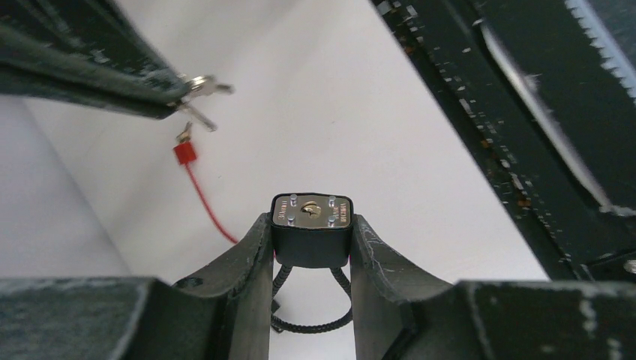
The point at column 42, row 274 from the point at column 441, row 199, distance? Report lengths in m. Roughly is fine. 0.71m.
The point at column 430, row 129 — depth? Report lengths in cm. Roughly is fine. 38cm.
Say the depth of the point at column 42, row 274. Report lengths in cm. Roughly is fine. 60cm.
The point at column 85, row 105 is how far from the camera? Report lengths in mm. 115mm.
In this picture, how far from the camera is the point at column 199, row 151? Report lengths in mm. 531mm.
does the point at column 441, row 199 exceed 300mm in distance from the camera Yep.
